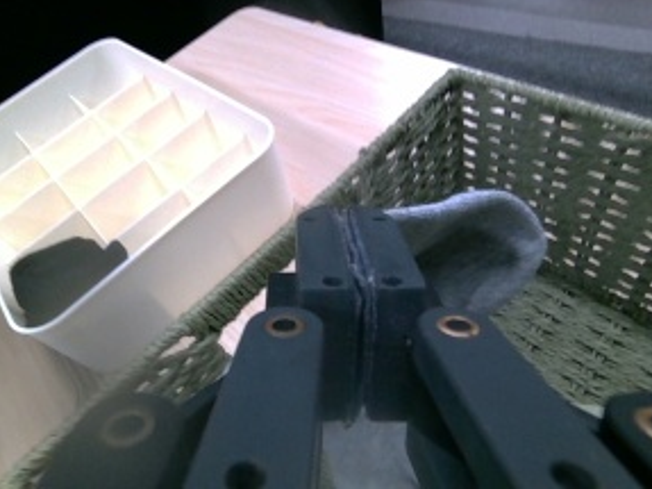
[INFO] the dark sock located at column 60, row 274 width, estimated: 1.4 in.
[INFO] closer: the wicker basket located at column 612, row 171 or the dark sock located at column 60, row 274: The wicker basket.
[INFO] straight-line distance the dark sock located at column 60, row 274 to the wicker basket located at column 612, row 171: 11.3 in.
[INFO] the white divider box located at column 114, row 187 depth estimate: 15.1 in.
